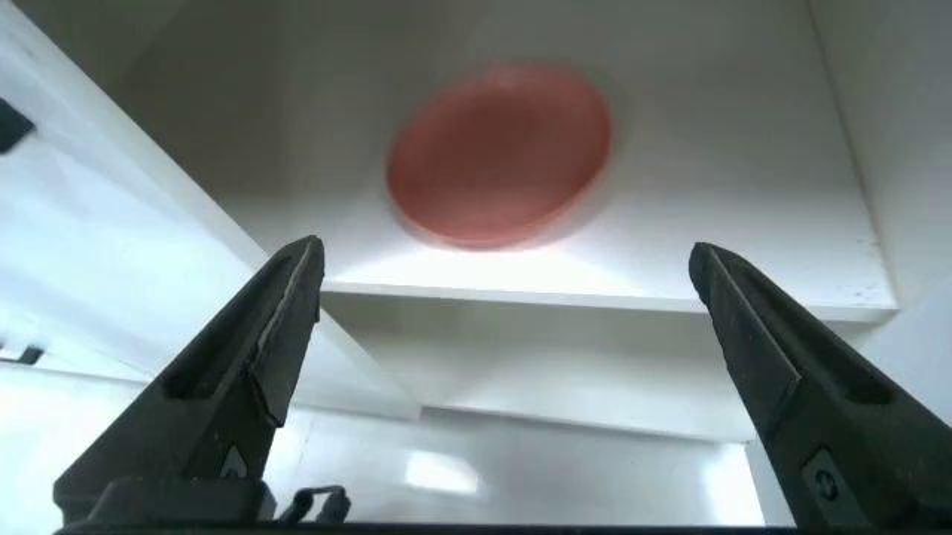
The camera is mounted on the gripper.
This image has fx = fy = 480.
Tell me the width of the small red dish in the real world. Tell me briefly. About 17.0 cm.
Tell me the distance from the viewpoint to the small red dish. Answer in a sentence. Its depth is about 37.6 cm.
